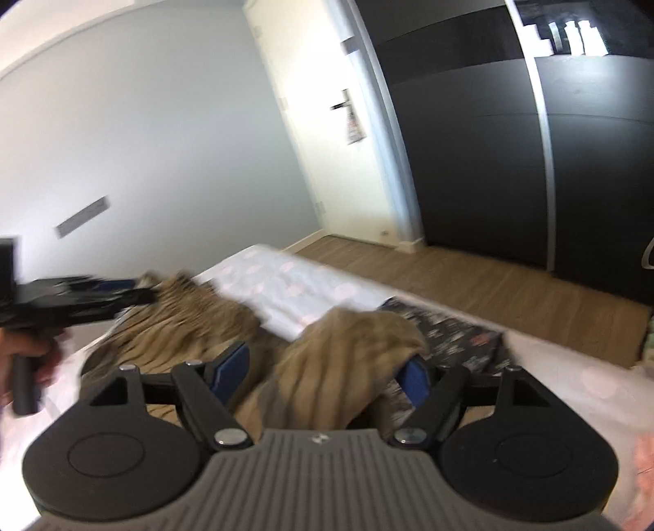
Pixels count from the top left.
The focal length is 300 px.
- range to the dark patterned cloth at pixel (458,339): 0.5 meters
- range to the point at (66,232): 1.5 meters
- range to the point at (485,87): 1.0 meters
